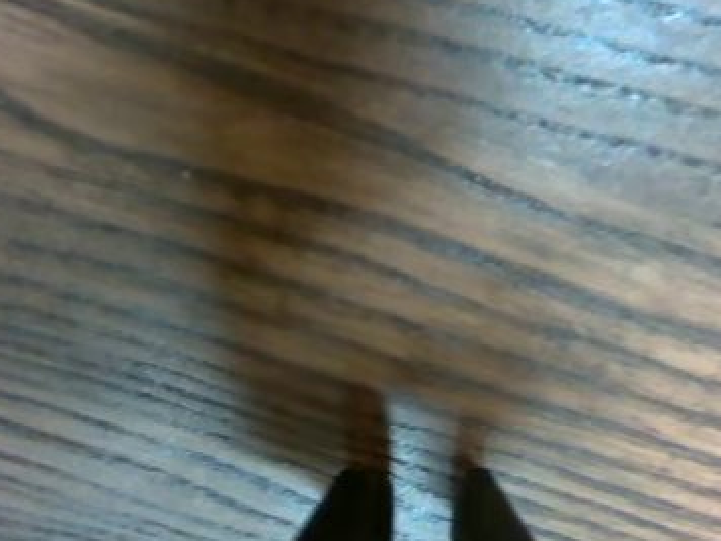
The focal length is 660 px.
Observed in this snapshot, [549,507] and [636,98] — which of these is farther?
[549,507]

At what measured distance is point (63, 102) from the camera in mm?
80

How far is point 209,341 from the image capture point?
9.1 cm

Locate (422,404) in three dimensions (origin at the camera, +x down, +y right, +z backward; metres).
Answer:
(0.019, 0.009, -0.093)

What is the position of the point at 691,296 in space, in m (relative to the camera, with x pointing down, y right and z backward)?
(0.004, 0.045, -0.087)

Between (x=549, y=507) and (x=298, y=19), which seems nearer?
(x=298, y=19)

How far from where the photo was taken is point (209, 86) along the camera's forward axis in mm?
79

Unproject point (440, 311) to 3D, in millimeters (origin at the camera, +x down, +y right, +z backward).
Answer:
(5, 11, -88)

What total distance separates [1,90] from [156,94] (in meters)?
0.018

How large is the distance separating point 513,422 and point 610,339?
0.018m

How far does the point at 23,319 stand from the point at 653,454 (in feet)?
0.299

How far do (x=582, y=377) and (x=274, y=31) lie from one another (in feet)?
0.201

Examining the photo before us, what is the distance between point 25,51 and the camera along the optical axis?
7.9 centimetres

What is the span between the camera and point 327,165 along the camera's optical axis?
3.24 inches

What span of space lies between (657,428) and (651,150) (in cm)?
4.1

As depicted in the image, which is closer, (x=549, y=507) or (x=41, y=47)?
(x=41, y=47)

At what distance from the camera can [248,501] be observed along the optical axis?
0.099 m

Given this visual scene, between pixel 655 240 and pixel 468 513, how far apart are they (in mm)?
42

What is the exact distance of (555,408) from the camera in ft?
0.305

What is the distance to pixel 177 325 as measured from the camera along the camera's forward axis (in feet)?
0.295

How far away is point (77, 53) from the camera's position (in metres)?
0.078
